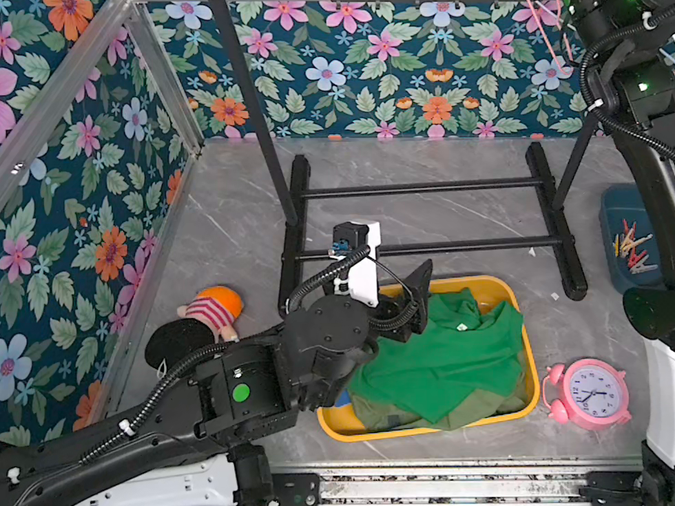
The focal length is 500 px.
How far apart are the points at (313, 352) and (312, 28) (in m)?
0.774
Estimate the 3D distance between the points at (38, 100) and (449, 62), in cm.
74.0
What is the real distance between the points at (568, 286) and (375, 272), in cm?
54.7
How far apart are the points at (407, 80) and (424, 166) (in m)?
0.201
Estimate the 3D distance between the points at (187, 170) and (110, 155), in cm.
28.3
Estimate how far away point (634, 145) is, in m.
0.517
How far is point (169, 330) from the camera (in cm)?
83.2
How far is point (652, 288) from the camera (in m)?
0.585
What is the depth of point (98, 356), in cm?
90.9
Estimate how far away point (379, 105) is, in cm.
119.0
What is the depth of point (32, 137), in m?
0.706
